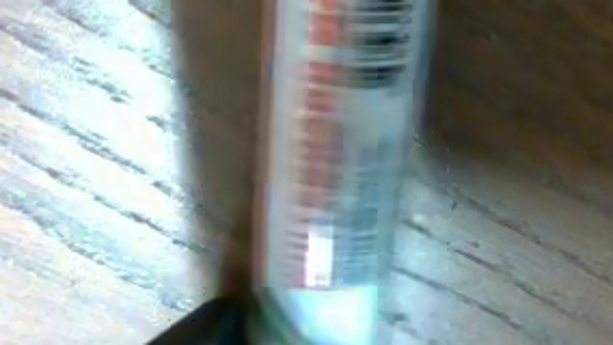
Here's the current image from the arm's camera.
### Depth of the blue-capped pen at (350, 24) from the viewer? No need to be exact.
0.07 m

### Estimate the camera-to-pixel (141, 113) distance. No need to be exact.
0.09 m

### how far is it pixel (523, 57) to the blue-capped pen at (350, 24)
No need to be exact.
0.02 m

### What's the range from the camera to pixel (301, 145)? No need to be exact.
0.08 m

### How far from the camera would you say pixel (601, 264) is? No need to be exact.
0.09 m

